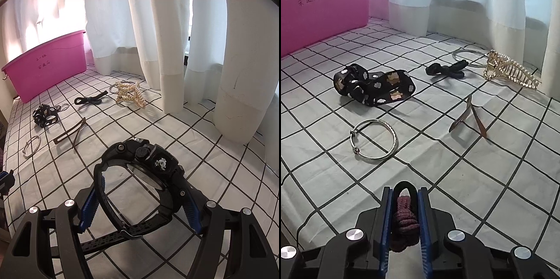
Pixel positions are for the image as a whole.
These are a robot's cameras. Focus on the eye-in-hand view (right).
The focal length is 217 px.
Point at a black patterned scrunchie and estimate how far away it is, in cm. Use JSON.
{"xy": [375, 88], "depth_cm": 23.8}
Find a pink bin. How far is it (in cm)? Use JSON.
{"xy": [303, 10], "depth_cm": 33.4}
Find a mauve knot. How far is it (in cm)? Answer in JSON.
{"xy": [403, 221], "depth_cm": 10.0}
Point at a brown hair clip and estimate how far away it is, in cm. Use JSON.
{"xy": [480, 125], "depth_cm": 21.2}
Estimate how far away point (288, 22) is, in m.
0.326
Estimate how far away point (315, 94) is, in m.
0.262
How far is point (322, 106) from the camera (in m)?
0.241
